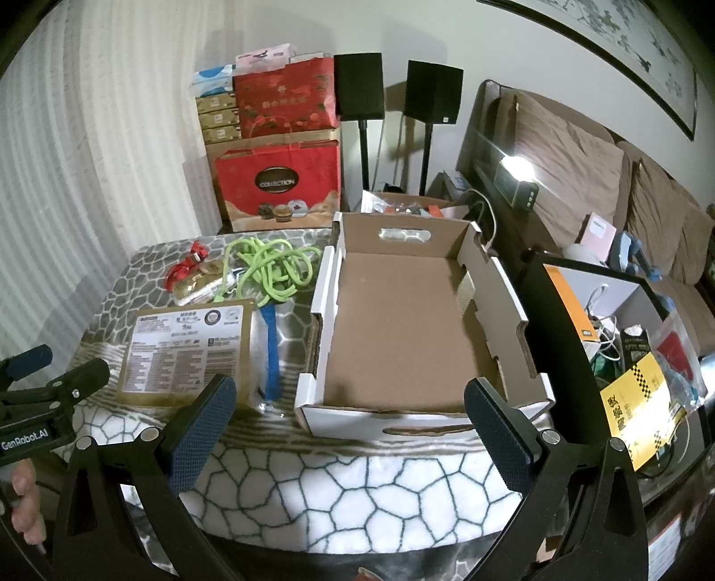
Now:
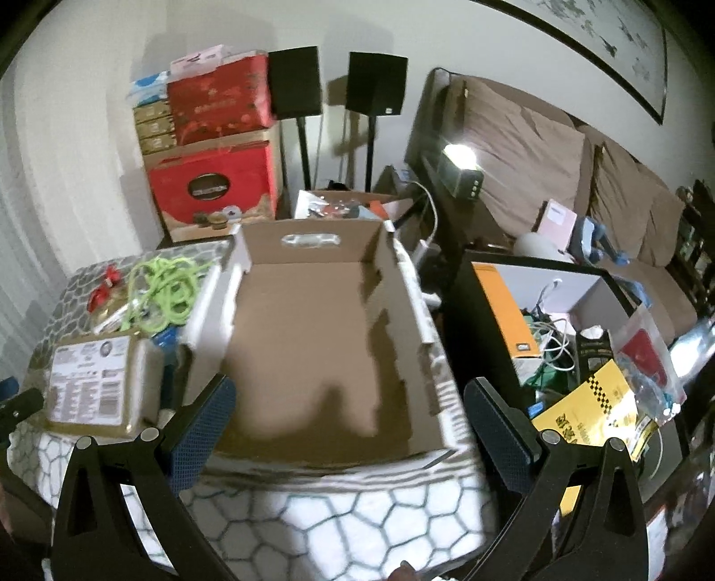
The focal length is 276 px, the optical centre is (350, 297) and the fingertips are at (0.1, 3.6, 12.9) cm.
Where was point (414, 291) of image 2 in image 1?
[507, 281]
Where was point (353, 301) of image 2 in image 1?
[444, 291]
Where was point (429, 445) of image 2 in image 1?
[530, 401]
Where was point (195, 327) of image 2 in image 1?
[323, 300]
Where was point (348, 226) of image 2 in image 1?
[439, 224]
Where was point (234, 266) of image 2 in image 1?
[339, 251]
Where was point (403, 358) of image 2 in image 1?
[494, 339]
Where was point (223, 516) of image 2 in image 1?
[338, 486]
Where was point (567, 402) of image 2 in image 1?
[615, 386]
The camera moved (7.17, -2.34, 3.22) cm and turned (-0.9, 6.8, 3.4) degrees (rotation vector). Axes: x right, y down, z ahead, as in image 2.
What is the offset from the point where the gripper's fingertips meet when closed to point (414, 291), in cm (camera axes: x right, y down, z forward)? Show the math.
Match in image 1: (507, 281)
Lens distortion: too large to triangulate
Depth by eye: about 22.5 cm
Right of the camera = (x - centre x) * depth / focal length = (414 - 350) * 22.5 / 276 = 5.2 cm
Down from the camera = (y - centre y) * depth / focal length = (291 - 297) * 22.5 / 276 = -0.5 cm
From the fingertips = (right, down, depth) - fingertips = (5.2, -0.5, 22.5) - (0.1, 3.6, 12.9) = (5.1, -4.1, 9.6) cm
Would closing now pinch that exact spot? no
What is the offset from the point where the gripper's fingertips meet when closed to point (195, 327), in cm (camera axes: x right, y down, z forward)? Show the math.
Match in image 1: (323, 300)
Lens distortion: too large to triangulate
Depth by eye: about 18.7 cm
Right of the camera: about -11.9 cm
Down from the camera: about 2.3 cm
From the fingertips = (right, down, depth) - fingertips = (-11.9, 2.3, 18.7) - (0.1, 3.6, 12.9) = (-12.0, -1.3, 5.8) cm
Would closing now pinch that exact spot? no
